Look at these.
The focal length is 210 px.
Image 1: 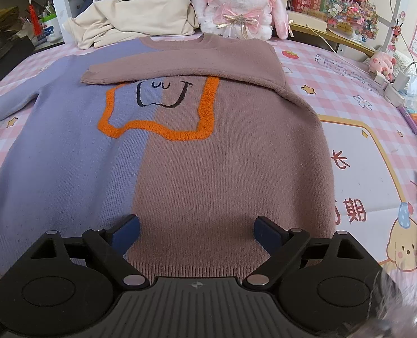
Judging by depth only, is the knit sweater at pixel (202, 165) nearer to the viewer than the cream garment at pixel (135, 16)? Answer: Yes
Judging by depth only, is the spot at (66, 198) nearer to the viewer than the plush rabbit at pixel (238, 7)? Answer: Yes
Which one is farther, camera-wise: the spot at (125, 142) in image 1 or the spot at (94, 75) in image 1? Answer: spot at (94, 75) in image 1
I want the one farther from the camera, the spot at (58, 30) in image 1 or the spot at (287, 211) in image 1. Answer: spot at (58, 30) in image 1
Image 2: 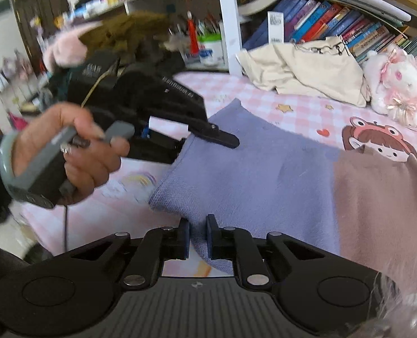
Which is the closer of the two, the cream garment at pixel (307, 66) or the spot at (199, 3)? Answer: cream garment at pixel (307, 66)
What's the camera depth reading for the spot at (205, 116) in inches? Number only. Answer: 7.7
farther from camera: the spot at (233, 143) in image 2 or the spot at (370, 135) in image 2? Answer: spot at (370, 135) in image 2
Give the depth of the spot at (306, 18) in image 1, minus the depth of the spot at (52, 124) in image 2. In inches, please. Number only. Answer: 10.2
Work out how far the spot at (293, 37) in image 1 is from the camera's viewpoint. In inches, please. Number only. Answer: 17.4
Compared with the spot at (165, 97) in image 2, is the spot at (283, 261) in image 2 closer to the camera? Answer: Yes
